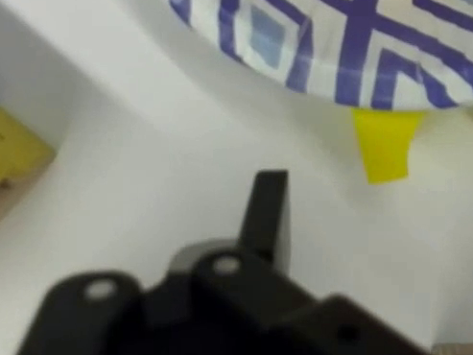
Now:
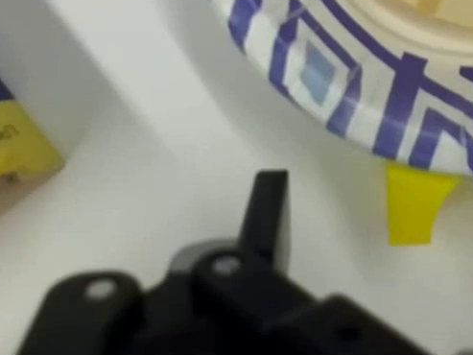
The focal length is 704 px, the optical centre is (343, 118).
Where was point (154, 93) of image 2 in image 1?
[123, 71]
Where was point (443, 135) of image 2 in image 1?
[400, 75]
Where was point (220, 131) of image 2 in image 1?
[194, 97]
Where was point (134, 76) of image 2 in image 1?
[100, 58]
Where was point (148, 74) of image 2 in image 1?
[112, 54]
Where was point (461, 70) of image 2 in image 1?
out of view
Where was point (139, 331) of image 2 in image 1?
on the gripper
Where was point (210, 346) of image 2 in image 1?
on the gripper
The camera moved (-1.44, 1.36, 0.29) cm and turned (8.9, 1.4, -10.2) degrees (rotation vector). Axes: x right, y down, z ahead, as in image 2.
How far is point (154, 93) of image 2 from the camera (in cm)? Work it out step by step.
In image 1: (123, 71)
Lens distortion: small
Without the rotation = (123, 71) rotated by (-8.9, -1.4, 10.2) degrees = (107, 140)
Parallax in x = 107 - 154 = -47 px
Pixels from centre = 107 - 343 = -236 px
Depth = (focal length * move right - pixels from centre * move ahead) / parallax = (704 * (-1.44) - (-236) * 0.29) / (-47) = (-1013.76 - (-68.44)) / (-47) = -945.32 / (-47) = 20.1 cm
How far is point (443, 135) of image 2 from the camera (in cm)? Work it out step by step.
In image 1: (400, 75)
Lens distortion: small
Without the rotation = (400, 75) rotated by (-8.9, -1.4, 10.2) degrees = (380, 193)
Parallax in x = 380 - 443 = -63 px
Pixels from centre = 380 - 343 = 37 px
Depth = (focal length * move right - pixels from centre * move ahead) / parallax = (704 * (-1.44) - 37 * 0.29) / (-63) = (-1013.76 - 10.73) / (-63) = -1024.49 / (-63) = 16.3 cm
